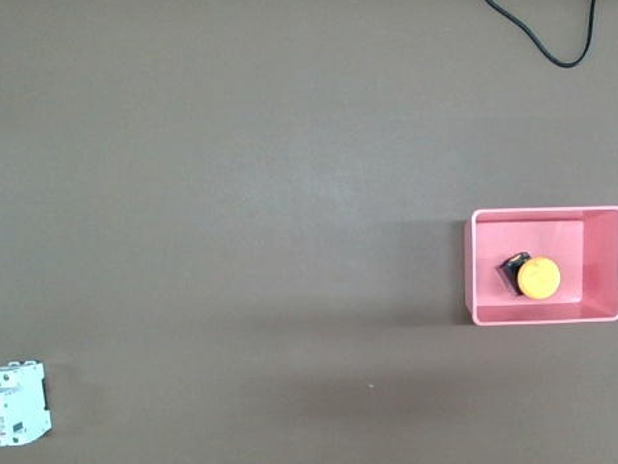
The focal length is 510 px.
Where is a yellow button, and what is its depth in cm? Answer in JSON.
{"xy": [539, 277], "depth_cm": 46.9}
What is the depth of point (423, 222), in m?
0.539
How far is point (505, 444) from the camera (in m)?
0.568
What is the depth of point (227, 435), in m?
0.556
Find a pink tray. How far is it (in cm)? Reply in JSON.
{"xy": [580, 237], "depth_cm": 54.5}
